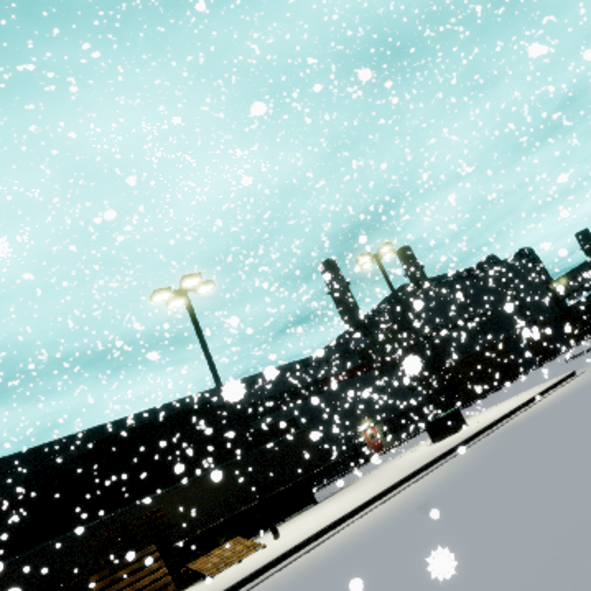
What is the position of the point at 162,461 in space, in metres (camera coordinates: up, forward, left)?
(-9.04, 31.60, 6.94)

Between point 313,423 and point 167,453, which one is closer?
point 167,453

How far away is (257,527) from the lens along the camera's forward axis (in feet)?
103

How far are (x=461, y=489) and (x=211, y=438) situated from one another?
78.7 ft

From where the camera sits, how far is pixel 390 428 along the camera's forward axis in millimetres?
52796

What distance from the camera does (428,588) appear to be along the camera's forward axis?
625 centimetres

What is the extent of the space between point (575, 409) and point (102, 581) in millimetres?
14734

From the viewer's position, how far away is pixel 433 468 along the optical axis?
56.1 feet

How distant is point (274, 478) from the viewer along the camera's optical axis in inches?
1145

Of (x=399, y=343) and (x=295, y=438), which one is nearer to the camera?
(x=295, y=438)

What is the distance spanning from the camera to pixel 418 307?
411 centimetres

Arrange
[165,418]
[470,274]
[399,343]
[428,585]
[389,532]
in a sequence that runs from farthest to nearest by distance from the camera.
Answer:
[470,274]
[399,343]
[165,418]
[389,532]
[428,585]

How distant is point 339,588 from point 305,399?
4186cm

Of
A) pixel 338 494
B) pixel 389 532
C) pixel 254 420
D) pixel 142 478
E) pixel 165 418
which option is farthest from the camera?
pixel 254 420

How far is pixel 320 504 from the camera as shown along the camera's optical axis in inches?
979

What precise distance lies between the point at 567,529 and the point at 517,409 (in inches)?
651

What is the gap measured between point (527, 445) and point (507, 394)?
30468 millimetres

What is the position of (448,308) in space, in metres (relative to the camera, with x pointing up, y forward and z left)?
(-1.66, 65.23, -19.86)

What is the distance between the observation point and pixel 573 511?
5954 mm

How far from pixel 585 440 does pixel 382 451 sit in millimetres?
40542

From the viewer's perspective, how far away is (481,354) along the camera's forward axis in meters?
64.0

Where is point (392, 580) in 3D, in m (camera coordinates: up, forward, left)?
(-3.88, 7.40, -1.40)

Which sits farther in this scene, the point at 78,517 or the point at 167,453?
the point at 167,453
